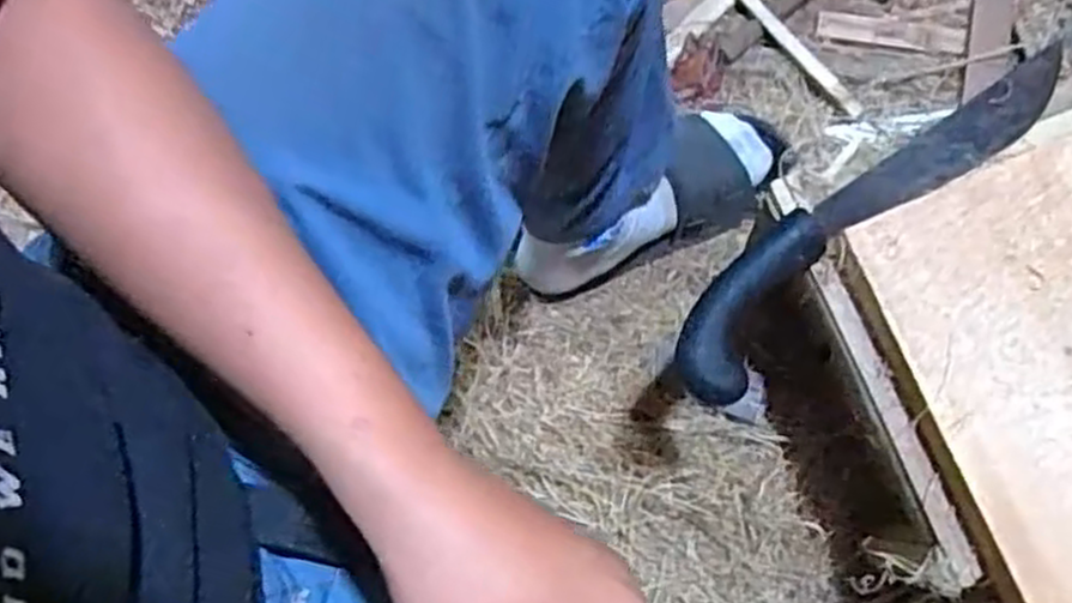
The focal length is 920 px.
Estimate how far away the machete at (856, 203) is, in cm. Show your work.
Edges: (1053, 40), (702, 405)
True span ~ 34.3 cm
Span in the image = sqrt((1053 - 702)**2 + (405 - 40)**2) = 506 px
Depth = focal length * true span / span in the image = 920 * 34.3 / 506 = 62.4 cm
